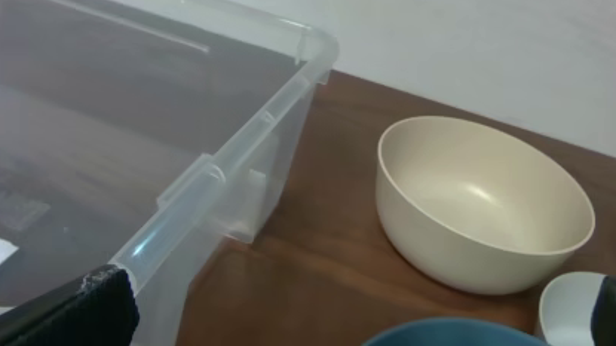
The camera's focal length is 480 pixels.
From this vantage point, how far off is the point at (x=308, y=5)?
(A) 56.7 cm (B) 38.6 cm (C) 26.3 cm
(A) 56.7 cm
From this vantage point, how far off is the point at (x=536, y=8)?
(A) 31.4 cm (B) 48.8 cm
(B) 48.8 cm
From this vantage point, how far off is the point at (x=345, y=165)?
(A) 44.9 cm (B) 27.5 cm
(A) 44.9 cm
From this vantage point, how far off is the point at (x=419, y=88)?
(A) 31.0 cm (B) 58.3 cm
(B) 58.3 cm
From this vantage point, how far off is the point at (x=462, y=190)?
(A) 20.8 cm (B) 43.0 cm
(B) 43.0 cm
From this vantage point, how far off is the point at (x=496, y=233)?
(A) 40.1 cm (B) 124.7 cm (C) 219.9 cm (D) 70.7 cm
(A) 40.1 cm
